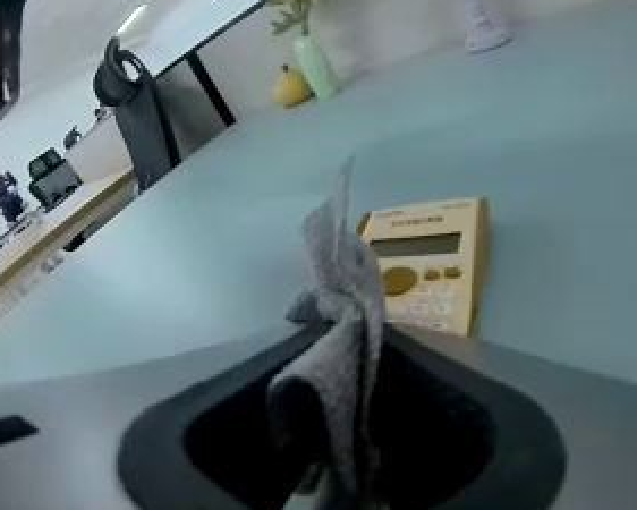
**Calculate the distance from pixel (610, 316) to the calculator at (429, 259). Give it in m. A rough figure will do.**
0.08m

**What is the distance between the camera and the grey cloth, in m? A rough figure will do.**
0.10m

